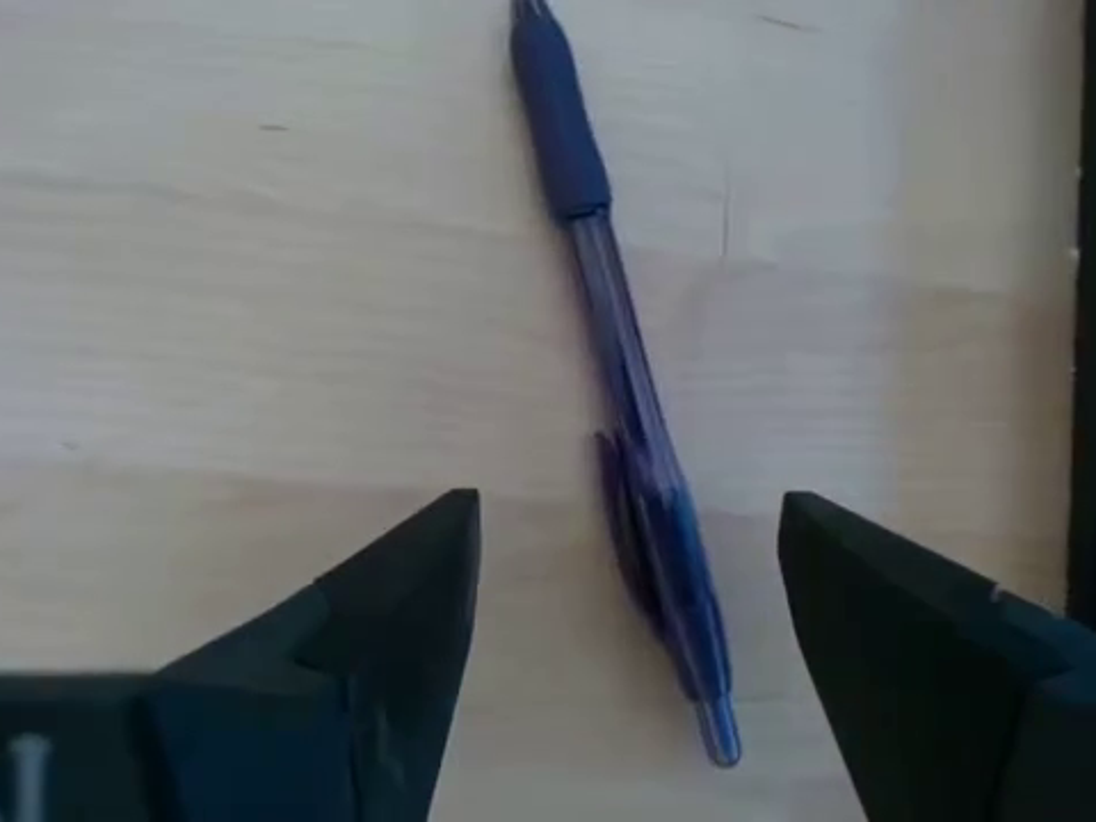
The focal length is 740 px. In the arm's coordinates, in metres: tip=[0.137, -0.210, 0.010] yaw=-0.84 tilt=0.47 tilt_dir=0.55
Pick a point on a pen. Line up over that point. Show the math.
Pen: at (642, 480)
Going straight down, the gripper lands at: (610, 526)
Offset right in the image ≈ 0.005 m
Offset up in the image ≈ 0.008 m
Image right, in the arm's axes = (cos(yaw), sin(yaw)) = (cos(-0.84), sin(-0.84)) = (0.667, -0.745)
Image up, in the arm's axes = (-sin(yaw), cos(yaw)) = (0.745, 0.667)
Move = offset right × image right + offset up × image up = 0.005 × (0.667, -0.745) + 0.008 × (0.745, 0.667) = (0.009, 0.002) m
Target = tip + move = (0.137, -0.210) + (0.009, 0.002) = (0.146, -0.208) m
Distance to move = √(0.009² + 0.002²) = 0.009 m
Lined up before moving (within 0.02 m)? 0.009 < 0.02, so yes
